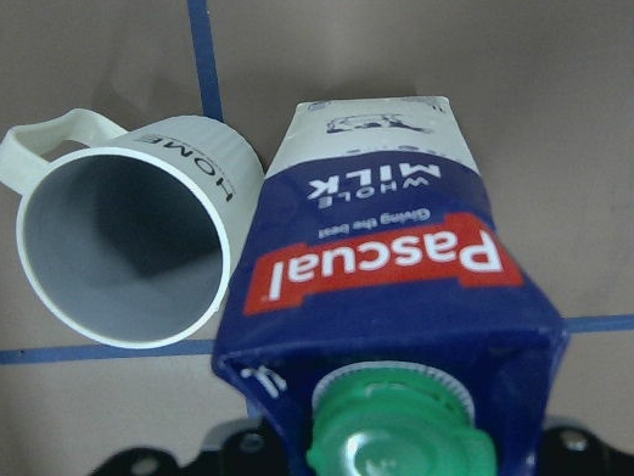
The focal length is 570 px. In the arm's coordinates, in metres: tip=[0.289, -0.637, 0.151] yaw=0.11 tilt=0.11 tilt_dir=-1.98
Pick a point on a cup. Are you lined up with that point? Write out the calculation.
Cup: pixel (133, 223)
Spot straight below the gripper: (374, 231)
Error right in the image ≈ -0.124 m
Error up in the image ≈ 0.013 m
Image right, in the arm's axes = (cos(yaw), sin(yaw)) = (cos(0.11), sin(0.11)) = (0.994, 0.110)
Image up, in the arm's axes = (-sin(yaw), cos(yaw)) = (-0.110, 0.994)
Move = error right × image right + error up × image up = -0.124 × (0.994, 0.110) + 0.013 × (-0.110, 0.994) = (-0.125, -0.001) m
New position = tip + move = (0.289, -0.637) + (-0.125, -0.001) = (0.164, -0.638) m
Length of the move = √((-0.125)² + (-0.001)²) = 0.125 m
Lined up (within 0.02 m)? 0.125 ≥ 0.02, so no
